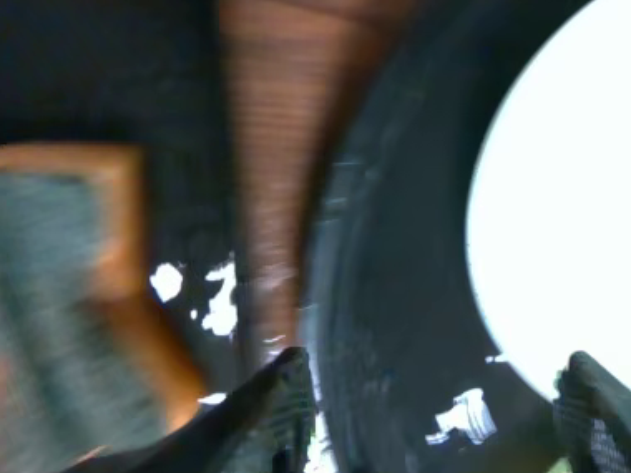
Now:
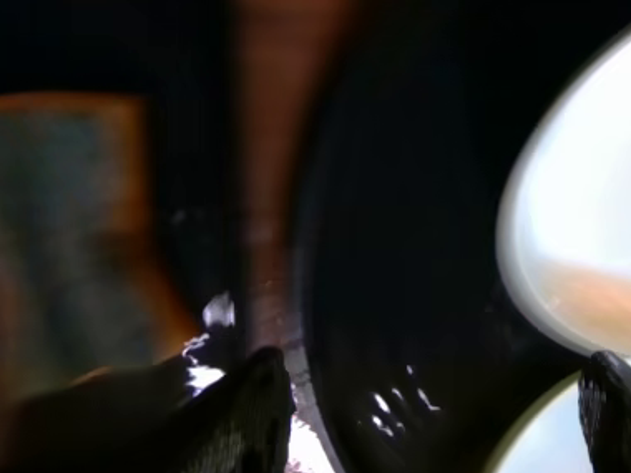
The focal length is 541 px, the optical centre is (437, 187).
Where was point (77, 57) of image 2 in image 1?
[55, 107]
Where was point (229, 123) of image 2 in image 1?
[228, 168]
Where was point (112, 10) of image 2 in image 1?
[91, 53]
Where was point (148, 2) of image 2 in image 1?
[131, 41]
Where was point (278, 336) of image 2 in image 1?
hidden
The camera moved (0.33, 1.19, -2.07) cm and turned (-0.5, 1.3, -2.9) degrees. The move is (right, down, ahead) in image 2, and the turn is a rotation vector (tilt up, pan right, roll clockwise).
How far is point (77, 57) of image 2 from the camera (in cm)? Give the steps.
Same point in image 1: (55, 107)
Lens distortion: small
Without the rotation = (55, 107) rotated by (0.5, -1.3, 2.9) degrees = (40, 81)
Disparity in x = 40 - 77 = -37 px
Pixels from centre = 40 - 437 = -397 px
Depth = (focal length · move right - pixels from centre · move ahead) / disparity = (541 · 0.33 - (-397) · (-2.07)) / (-37) = (178.53 - 821.79) / (-37) = -643.26 / (-37) = 17.4 cm
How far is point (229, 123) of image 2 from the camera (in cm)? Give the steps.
Same point in image 1: (228, 168)
Lens distortion: small
Without the rotation = (228, 168) rotated by (0.5, -1.3, 2.9) degrees = (215, 152)
Disparity in y = 152 - 123 = 29 px
Pixels from centre = 152 - 187 = -35 px
Depth = (focal length · move down - pixels from centre · move ahead) / disparity = (541 · 1.19 - (-35) · (-2.07)) / 29 = (643.79 - 72.45) / 29 = 571.34 / 29 = 19.7 cm
